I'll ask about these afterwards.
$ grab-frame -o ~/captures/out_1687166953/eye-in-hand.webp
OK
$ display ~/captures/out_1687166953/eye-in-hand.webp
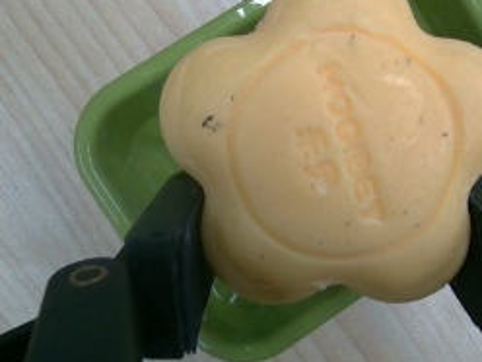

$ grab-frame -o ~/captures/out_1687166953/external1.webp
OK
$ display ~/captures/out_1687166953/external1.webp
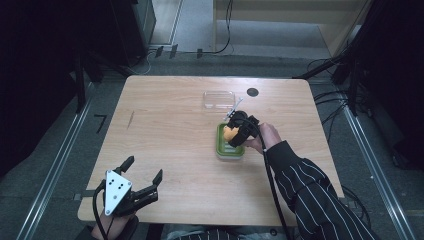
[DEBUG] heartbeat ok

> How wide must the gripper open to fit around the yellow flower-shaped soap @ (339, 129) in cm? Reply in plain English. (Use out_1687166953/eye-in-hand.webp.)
roughly 6.1 cm
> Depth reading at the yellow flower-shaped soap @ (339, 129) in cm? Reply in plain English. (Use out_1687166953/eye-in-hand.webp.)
It's roughly 6.6 cm from the lens.
